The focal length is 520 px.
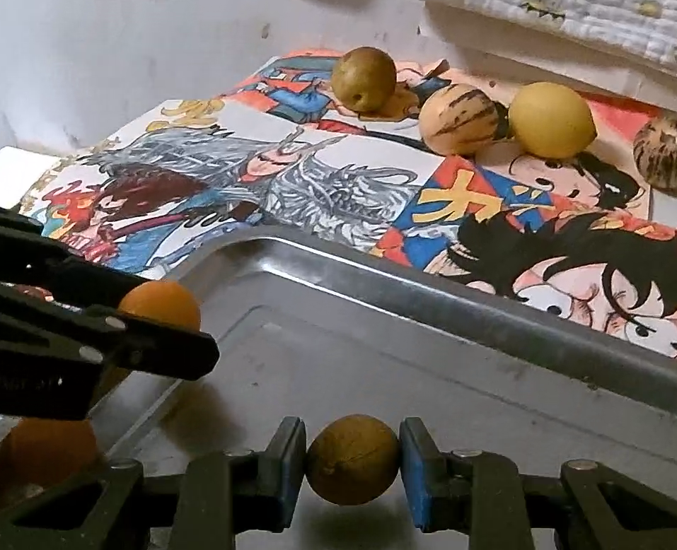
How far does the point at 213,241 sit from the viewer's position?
27.2 cm

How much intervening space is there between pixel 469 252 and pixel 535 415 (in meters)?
0.107

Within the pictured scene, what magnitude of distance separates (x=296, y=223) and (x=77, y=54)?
2.330 ft

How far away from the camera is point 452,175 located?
32.4 centimetres

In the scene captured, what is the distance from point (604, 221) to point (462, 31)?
21.9 cm

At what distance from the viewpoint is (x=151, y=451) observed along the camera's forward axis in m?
0.190

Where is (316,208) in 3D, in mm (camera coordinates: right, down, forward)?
(-13, -40, 312)

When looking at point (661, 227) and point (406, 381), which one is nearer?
point (406, 381)

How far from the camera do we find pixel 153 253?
28.1 centimetres

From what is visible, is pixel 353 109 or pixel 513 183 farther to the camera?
pixel 353 109

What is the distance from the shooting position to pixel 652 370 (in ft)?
0.620

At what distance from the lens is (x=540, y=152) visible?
0.344 m

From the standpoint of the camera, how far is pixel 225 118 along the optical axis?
15.86 inches

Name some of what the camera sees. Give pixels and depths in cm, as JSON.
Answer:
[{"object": "small brown round fruit", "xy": [354, 459], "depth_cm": 13.0}]

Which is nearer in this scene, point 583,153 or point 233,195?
point 233,195

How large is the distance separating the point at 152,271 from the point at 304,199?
0.329ft

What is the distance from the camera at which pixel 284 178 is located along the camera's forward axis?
341 millimetres

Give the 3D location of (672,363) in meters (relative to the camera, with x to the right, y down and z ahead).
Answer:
(0.140, 0.035, 0.189)
